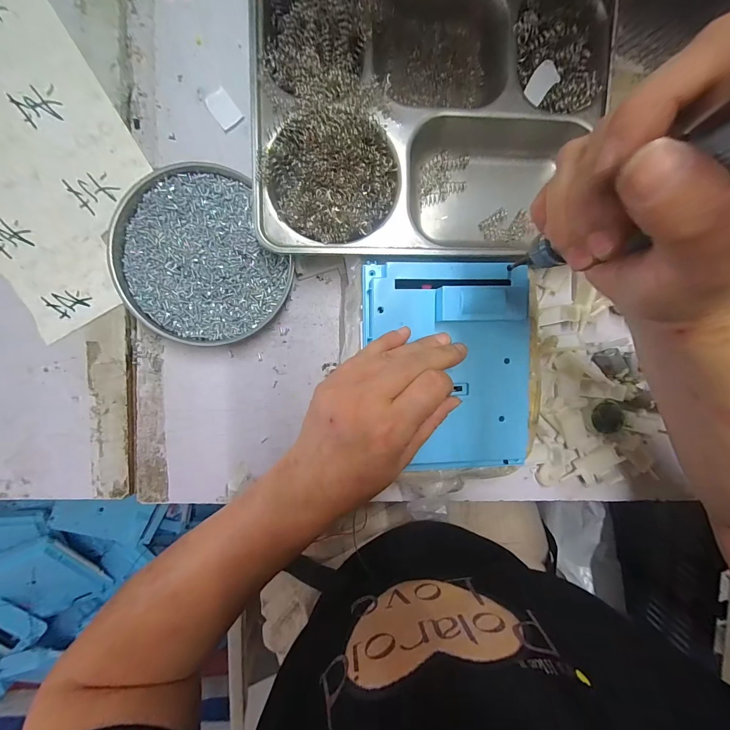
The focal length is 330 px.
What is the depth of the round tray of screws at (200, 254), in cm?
27.1
